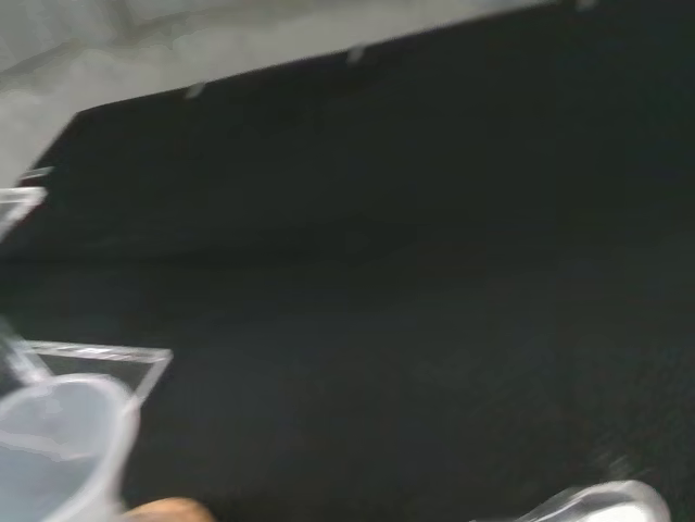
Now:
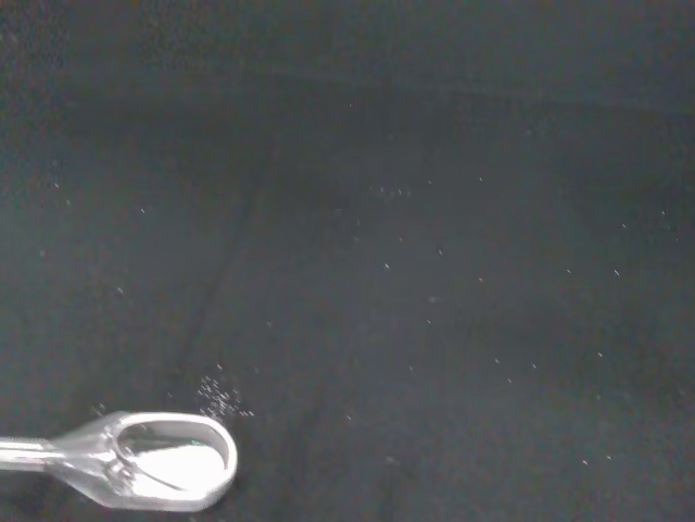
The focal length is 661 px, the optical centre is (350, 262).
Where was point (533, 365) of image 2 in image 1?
out of view
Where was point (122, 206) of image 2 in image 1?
[459, 311]
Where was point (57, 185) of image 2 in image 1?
[402, 305]
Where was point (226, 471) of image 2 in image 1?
[659, 518]
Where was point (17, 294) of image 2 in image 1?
[423, 400]
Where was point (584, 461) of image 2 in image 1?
out of view
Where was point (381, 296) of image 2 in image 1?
out of view
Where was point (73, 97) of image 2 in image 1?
[374, 225]
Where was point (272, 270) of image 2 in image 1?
[607, 342]
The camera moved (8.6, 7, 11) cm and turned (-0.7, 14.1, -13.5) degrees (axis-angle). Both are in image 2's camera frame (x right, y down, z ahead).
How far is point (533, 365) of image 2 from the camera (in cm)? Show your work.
In image 1: out of view, so can't triangulate
Estimated depth ~ 33.0 cm
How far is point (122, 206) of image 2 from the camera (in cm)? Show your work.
In image 1: (459, 311)
Lens distortion: small
With the camera's turn undone = (459, 311) rotated by (0.7, -14.1, 13.5) degrees = (283, 307)
Shift in x = 283 - 122 = 161 px
Pixels from centre = 283 - 350 = -67 px
Depth = (focal length * move right - pixels from centre * move ahead) / shift = (661 * 8.6 - (-67) * 11) / 161 = (5684.6 - (-737)) / 161 = 6421.6 / 161 = 39.9 cm
